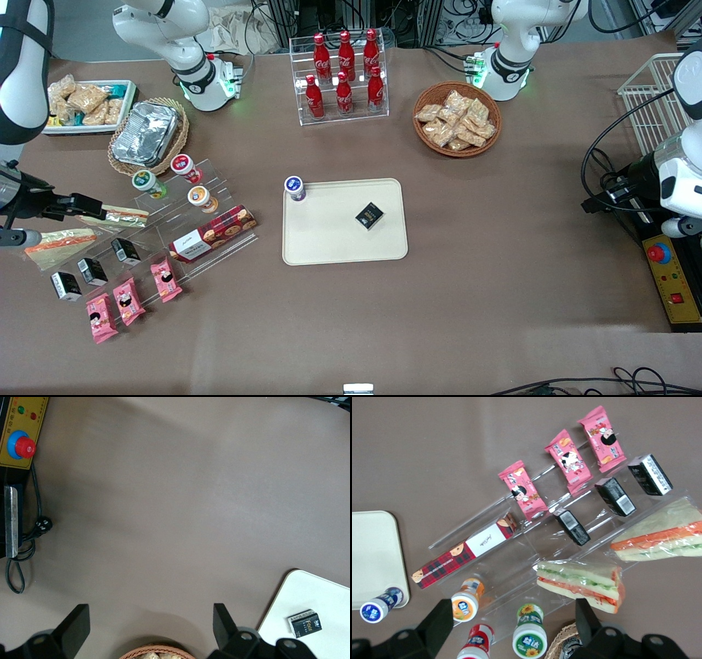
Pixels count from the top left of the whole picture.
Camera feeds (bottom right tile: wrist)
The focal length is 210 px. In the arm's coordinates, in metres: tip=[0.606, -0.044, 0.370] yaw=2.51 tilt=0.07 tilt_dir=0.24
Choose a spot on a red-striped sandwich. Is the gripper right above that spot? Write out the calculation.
Red-striped sandwich: at (579, 581)
Where the gripper would land: (531, 527)
Gap right in the image ~ 0.078 m
Gap up in the image ~ -0.059 m
Image right, in the arm's axes = (cos(yaw), sin(yaw)) = (cos(2.51), sin(2.51)) = (-0.807, 0.590)
Image up, in the arm's axes = (-sin(yaw), cos(yaw)) = (-0.590, -0.807)
Move = gap right * image right + gap up * image up = 0.078 * (-0.807, 0.590) + (-0.059) * (-0.590, -0.807) = (-0.028, 0.094) m
New position = tip + move = (0.606, -0.044) + (-0.028, 0.094) = (0.578, 0.050) m
Distance to move = sqrt((-0.028)**2 + 0.094**2) = 0.098 m
Lined up (within 0.02 m)? 0.098 >= 0.02, so no
